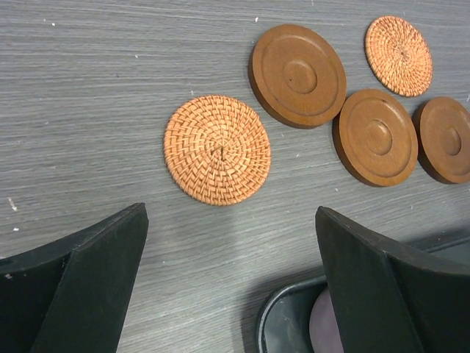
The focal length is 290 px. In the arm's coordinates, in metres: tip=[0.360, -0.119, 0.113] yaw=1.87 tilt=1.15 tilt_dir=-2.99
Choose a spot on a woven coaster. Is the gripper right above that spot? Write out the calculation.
Woven coaster: at (217, 148)
Going straight down, the gripper lands at: (193, 224)
Gap right in the image ≈ 0.016 m
Gap up in the image ≈ 0.064 m
Image right, in the arm's axes = (cos(yaw), sin(yaw)) = (cos(1.87), sin(1.87)) = (-0.295, 0.956)
Image up, in the arm's axes = (-sin(yaw), cos(yaw)) = (-0.956, -0.295)
Move = gap right × image right + gap up × image up = 0.016 × (-0.295, 0.956) + 0.064 × (-0.956, -0.295) = (-0.066, -0.004) m
Target = tip + move = (0.360, -0.119) + (-0.066, -0.004) = (0.294, -0.123) m
Distance to move = √((-0.066)² + (-0.004)²) = 0.066 m
Lined up (within 0.02 m)? 0.066 ≥ 0.02, so no
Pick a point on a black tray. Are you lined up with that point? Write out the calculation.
Black tray: at (283, 332)
Going straight down, the gripper lands at: (193, 224)
Gap right in the image ≈ 0.081 m
Gap up in the image ≈ -0.089 m
Image right, in the arm's axes = (cos(yaw), sin(yaw)) = (cos(1.87), sin(1.87)) = (-0.295, 0.956)
Image up, in the arm's axes = (-sin(yaw), cos(yaw)) = (-0.956, -0.295)
Move = gap right × image right + gap up × image up = 0.081 × (-0.295, 0.956) + (-0.089) × (-0.956, -0.295) = (0.061, 0.104) m
Target = tip + move = (0.360, -0.119) + (0.061, 0.104) = (0.421, -0.015) m
Distance to move = √(0.061² + 0.104²) = 0.121 m
Lined up (within 0.02 m)? 0.121 ≥ 0.02, so no
